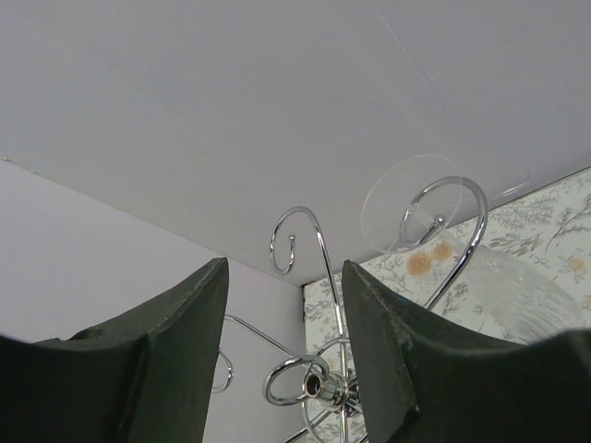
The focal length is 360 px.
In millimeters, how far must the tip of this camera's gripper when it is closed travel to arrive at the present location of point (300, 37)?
264

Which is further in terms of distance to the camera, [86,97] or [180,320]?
[86,97]

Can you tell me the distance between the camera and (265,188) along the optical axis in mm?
498

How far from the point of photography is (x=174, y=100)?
0.383 m

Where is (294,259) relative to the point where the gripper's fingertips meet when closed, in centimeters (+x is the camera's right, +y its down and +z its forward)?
(1.2, 4.3, 48.9)

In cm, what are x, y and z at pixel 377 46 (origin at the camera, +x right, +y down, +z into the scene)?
(8.4, -16.8, 33.9)

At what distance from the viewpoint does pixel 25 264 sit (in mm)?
418

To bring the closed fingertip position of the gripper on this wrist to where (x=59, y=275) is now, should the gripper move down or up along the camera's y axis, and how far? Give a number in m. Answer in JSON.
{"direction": "down", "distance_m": 0.044}

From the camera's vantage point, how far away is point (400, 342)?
0.077m

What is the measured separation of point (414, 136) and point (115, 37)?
1.079 ft

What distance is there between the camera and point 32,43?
332 mm

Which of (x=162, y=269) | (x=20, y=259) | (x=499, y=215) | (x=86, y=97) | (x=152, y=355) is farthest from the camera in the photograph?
(x=162, y=269)

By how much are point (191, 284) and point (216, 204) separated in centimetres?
42.0

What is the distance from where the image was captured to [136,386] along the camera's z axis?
62 millimetres

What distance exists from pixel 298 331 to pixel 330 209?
276 millimetres

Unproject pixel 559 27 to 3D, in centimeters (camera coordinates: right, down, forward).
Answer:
(24.4, -17.8, 32.2)

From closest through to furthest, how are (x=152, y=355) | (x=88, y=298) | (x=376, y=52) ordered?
(x=152, y=355) < (x=376, y=52) < (x=88, y=298)

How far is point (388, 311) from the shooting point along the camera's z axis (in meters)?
0.091

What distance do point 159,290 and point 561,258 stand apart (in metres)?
0.522

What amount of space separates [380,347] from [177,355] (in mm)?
50

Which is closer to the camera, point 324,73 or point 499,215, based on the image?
point 324,73

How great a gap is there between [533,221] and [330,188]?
0.866 ft

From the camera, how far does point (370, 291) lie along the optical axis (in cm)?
10.7

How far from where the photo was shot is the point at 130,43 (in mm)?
335

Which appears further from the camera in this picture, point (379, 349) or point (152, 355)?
point (379, 349)

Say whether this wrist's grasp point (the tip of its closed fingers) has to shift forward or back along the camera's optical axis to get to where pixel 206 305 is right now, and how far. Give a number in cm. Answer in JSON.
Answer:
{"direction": "back", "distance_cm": 3.6}

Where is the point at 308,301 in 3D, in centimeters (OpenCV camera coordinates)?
(3.9, 14.6, 69.3)
